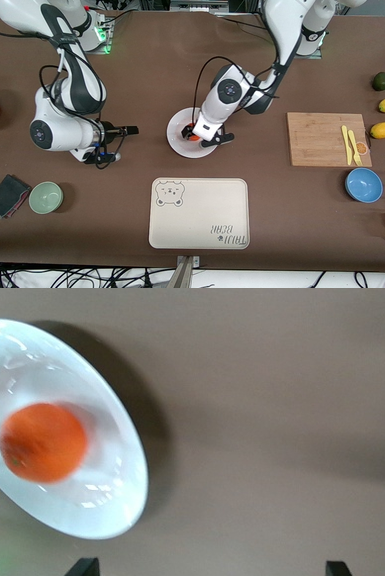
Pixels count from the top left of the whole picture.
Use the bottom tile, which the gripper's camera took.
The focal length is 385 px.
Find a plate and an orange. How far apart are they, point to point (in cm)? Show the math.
Plate: at (111, 482), depth ≈ 36.3 cm
Orange: at (42, 442), depth ≈ 32.5 cm
Offset in the image plane ≈ 6.0 cm
Depth offset = 36.3 − 32.5 = 3.8 cm
Total distance = √(offset in the image plane² + depth offset²) = √(6.0² + 3.8²) = 7.1 cm
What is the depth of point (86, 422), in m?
0.35
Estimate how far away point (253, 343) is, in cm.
26.3
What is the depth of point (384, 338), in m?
0.23
